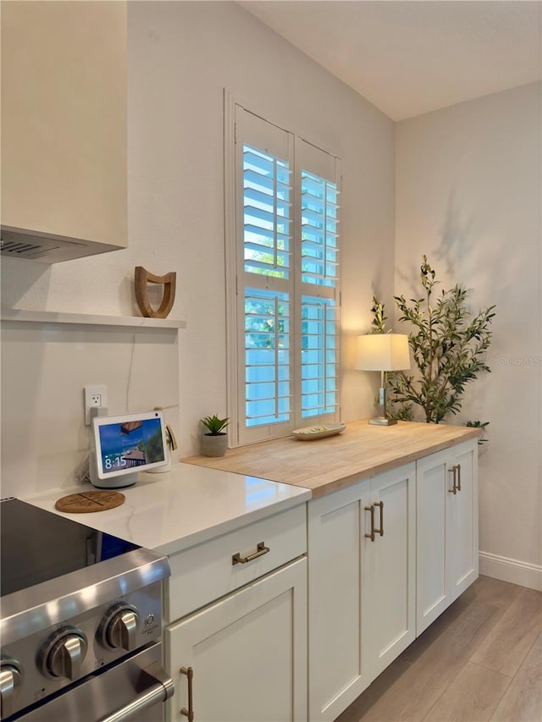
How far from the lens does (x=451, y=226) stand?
306cm

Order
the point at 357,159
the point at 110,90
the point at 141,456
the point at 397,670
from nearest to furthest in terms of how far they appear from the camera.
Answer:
the point at 110,90 < the point at 141,456 < the point at 397,670 < the point at 357,159

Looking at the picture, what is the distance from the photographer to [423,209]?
3.17 m

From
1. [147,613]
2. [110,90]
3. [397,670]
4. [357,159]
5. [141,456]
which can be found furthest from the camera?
[357,159]

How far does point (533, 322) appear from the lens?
9.09 ft

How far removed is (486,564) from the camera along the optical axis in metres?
2.95

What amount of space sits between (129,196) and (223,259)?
0.47m

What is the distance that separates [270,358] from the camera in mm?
2283

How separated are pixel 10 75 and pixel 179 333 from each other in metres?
0.99

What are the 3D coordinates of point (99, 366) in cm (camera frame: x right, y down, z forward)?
(-53, 2, 160)

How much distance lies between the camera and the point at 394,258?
327 cm

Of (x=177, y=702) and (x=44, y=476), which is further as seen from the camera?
(x=44, y=476)

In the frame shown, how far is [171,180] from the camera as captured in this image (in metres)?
1.90

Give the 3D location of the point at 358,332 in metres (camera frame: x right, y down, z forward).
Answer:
(0.50, -0.16, 2.92)

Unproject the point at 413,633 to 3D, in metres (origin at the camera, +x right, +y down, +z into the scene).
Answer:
(0.58, 1.10, 2.08)

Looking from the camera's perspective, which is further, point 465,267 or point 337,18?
point 465,267

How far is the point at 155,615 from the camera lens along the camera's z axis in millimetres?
1053

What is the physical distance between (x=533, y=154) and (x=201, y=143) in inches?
73.5

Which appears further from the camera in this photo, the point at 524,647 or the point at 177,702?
the point at 524,647

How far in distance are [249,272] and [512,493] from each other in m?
1.93

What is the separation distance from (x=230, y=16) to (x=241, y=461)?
1.80m

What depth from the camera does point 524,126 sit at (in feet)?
9.17

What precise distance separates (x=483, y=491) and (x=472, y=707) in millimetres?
1287
